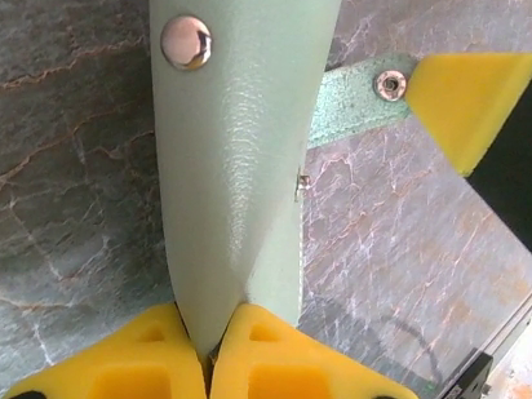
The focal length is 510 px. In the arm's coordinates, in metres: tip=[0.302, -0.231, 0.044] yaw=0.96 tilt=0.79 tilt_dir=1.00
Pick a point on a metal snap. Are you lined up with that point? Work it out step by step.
Metal snap: pixel (185, 43)
Going straight down, the gripper lands at: (103, 262)
Gap right in the picture ≈ 0.000 m
Gap up in the picture ≈ 0.054 m
Picture right, in the arm's axes = (cos(yaw), sin(yaw)) = (cos(0.96), sin(0.96)) = (0.574, 0.819)
Picture up, in the arm's axes = (-sin(yaw), cos(yaw)) = (-0.819, 0.574)
Move = gap right × picture right + gap up × picture up = 0.000 × (0.574, 0.819) + 0.054 × (-0.819, 0.574) = (-0.044, 0.031) m
Target = tip + move = (0.302, -0.231) + (-0.044, 0.031) = (0.258, -0.200) m
Length of the move = √((-0.044)² + 0.031²) = 0.054 m
Lined up (within 0.02 m)? 0.054 ≥ 0.02, so no
